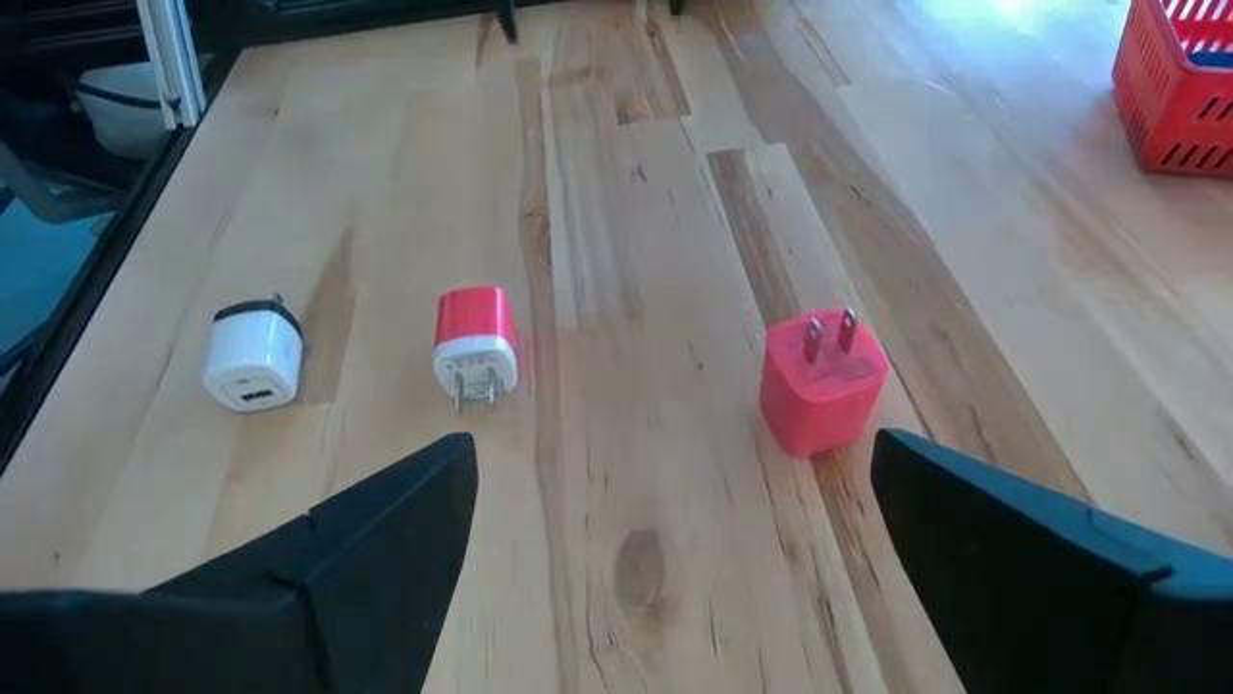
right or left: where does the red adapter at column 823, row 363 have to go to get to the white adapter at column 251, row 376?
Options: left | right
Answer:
left
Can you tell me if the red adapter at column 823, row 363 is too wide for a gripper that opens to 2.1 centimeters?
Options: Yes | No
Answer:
Yes
